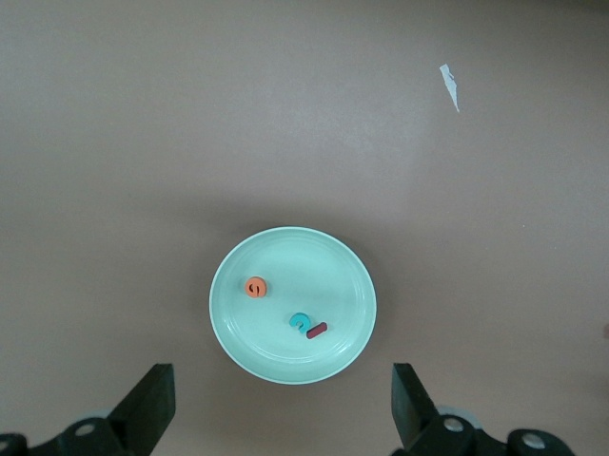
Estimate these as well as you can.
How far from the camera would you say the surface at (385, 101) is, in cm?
41.8 cm

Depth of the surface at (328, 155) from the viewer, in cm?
43.0 cm

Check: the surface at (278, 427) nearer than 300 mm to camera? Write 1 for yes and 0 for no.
0

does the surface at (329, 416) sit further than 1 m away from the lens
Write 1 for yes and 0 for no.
0

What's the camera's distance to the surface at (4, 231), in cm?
45.1 cm

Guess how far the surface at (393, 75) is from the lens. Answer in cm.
41.3 cm

